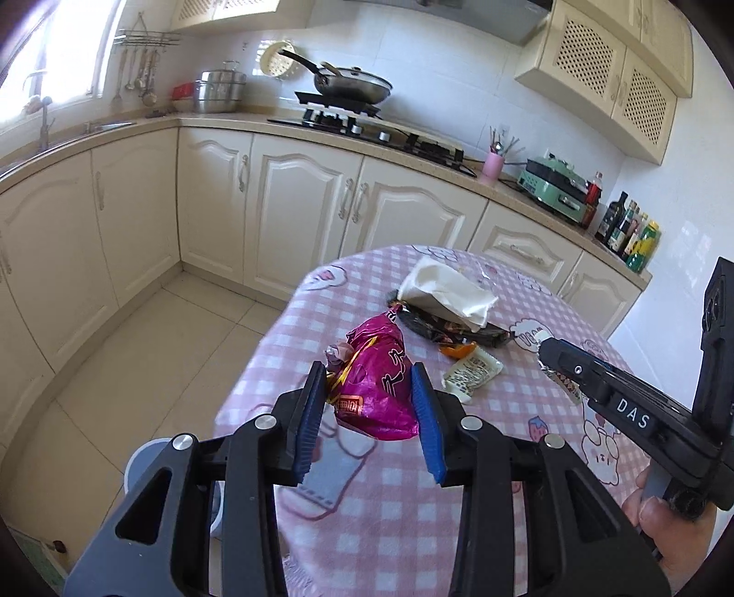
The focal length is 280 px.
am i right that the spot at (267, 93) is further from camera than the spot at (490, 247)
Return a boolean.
true
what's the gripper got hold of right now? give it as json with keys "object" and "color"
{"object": "crumpled wrapper", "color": "magenta"}
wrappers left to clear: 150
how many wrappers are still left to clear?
150 wrappers
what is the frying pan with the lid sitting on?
the gas stove
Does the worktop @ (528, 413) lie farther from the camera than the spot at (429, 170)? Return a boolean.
false
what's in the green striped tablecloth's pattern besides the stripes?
the tablecloth is actually purple and white checked, with cartoon pictures on it.
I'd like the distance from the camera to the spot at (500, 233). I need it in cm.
82.4
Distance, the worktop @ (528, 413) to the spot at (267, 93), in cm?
169.5
